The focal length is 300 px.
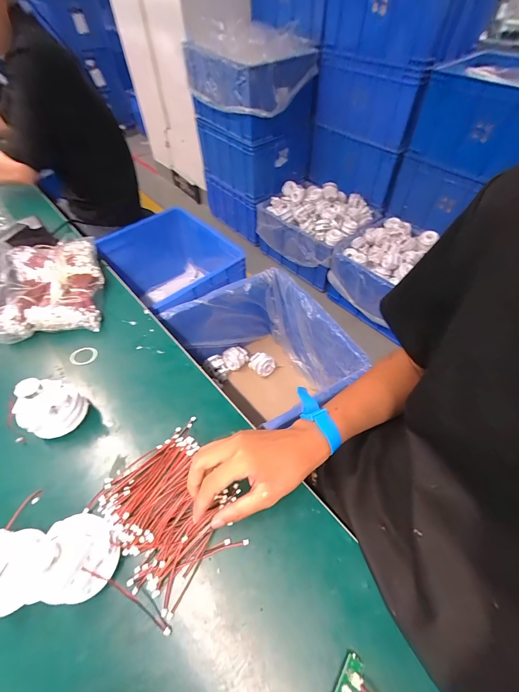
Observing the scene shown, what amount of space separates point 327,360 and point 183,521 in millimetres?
555

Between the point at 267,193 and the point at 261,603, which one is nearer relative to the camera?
the point at 261,603

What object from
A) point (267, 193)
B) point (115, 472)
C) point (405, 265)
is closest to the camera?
point (115, 472)

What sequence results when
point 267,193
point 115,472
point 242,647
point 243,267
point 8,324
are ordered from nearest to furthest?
point 242,647
point 115,472
point 8,324
point 243,267
point 267,193

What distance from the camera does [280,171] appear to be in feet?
5.168

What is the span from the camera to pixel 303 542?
0.332m

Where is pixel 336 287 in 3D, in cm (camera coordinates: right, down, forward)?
(38.8, -29.5, 150.7)

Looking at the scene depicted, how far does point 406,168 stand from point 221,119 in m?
0.948

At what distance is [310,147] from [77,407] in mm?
1642

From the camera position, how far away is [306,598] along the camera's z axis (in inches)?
11.93

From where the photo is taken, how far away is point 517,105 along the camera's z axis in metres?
1.202

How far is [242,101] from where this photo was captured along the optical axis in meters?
1.293

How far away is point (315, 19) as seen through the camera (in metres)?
1.176

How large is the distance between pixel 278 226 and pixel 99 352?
1.309 m

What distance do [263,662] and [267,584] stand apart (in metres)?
0.056

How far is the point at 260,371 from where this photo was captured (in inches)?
37.32

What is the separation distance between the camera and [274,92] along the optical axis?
4.254ft

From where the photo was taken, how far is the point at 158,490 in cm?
34.0

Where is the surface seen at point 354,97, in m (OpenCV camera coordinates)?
(0.398, -1.041, 1.260)

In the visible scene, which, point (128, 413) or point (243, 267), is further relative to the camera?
point (243, 267)

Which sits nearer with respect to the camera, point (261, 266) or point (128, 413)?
point (128, 413)

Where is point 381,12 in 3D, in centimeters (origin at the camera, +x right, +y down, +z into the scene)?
(41.5, -113.8, 102.6)

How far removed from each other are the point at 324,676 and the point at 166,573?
171 mm
